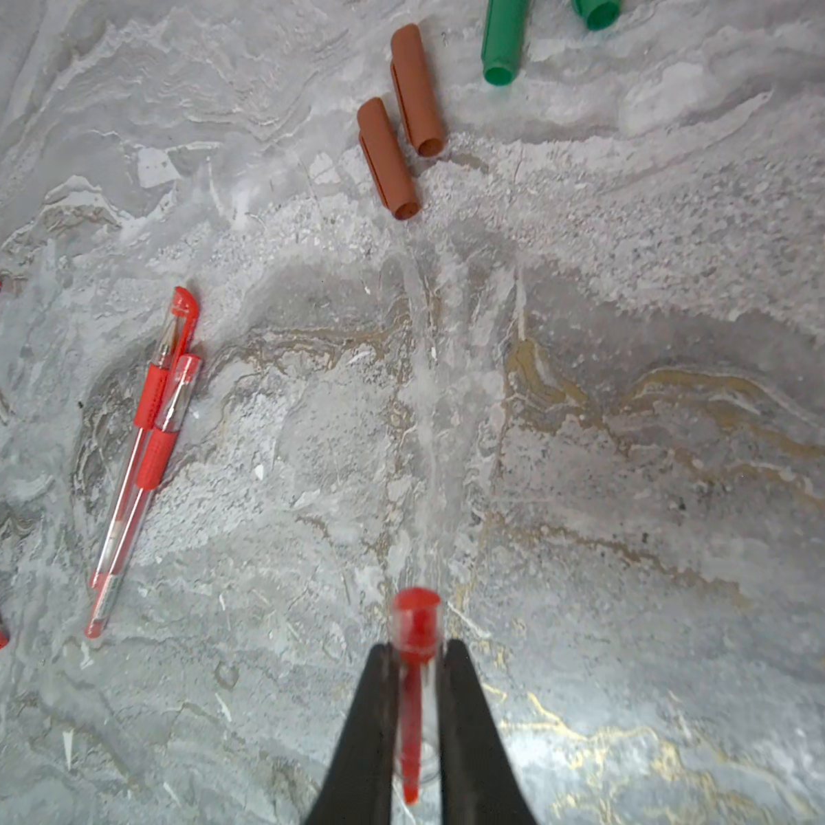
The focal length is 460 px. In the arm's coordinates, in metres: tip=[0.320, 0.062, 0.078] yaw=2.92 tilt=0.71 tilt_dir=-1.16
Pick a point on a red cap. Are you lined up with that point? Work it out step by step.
Red cap: pixel (415, 611)
Going straight down, the gripper lands at: (497, 583)
Offset right in the image: about 0.004 m
Offset up in the image: about 0.013 m (measured in the arm's xy plane; from this camera angle, the point appears below the landing spot)
Image right, in the arm's axes = (cos(yaw), sin(yaw)) = (cos(2.92), sin(2.92)) = (-0.976, 0.220)
Image up, in the arm's axes = (-sin(yaw), cos(yaw)) = (-0.220, -0.976)
Move = offset right * image right + offset up * image up = 0.004 * (-0.976, 0.220) + 0.013 * (-0.220, -0.976) = (-0.007, -0.012) m
Target = tip + move = (0.320, 0.062) + (-0.007, -0.012) = (0.313, 0.050) m
Distance to move = sqrt((-0.007)^2 + (-0.012)^2) = 0.014 m
Lined up (within 0.02 m)? 0.014 < 0.02, so yes
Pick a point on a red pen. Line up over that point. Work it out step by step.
Red pen: pixel (181, 322)
Going straight down, the gripper lands at: (497, 583)
Offset right in the image: about -0.146 m
Offset up in the image: about 0.098 m
Image right, in the arm's axes = (cos(yaw), sin(yaw)) = (cos(2.92), sin(2.92)) = (-0.976, 0.220)
Image up, in the arm's axes = (-sin(yaw), cos(yaw)) = (-0.220, -0.976)
Move = offset right * image right + offset up * image up = -0.146 * (-0.976, 0.220) + 0.098 * (-0.220, -0.976) = (0.121, -0.128) m
Target = tip + move = (0.320, 0.062) + (0.121, -0.128) = (0.441, -0.066) m
Distance to move = sqrt(0.121^2 + (-0.128)^2) = 0.176 m
Lined up before moving (within 0.02 m)? 0.176 >= 0.02, so no
